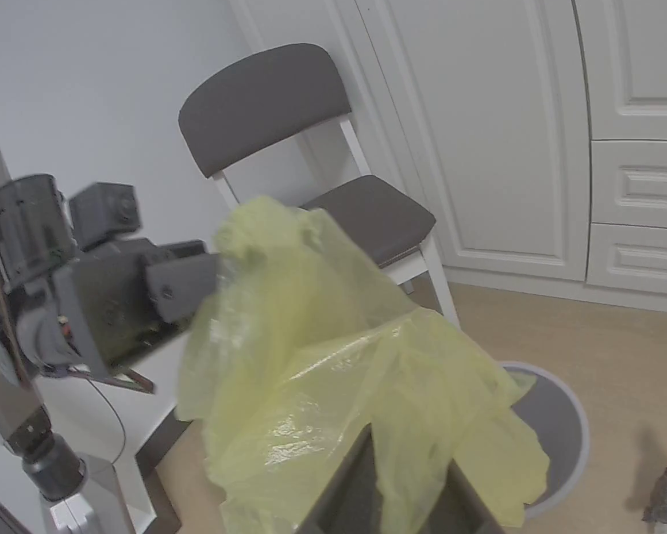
The z-distance from the camera to the spot at pixel (489, 268) is 746 millimeters.
Of the spot at pixel (462, 111) and the spot at pixel (587, 147), the more distant from the viewpoint is the spot at pixel (462, 111).
The camera sees the spot at pixel (613, 295) at a depth of 525 millimeters.
The spot at pixel (209, 73) appears at a camera distance of 898 millimeters.
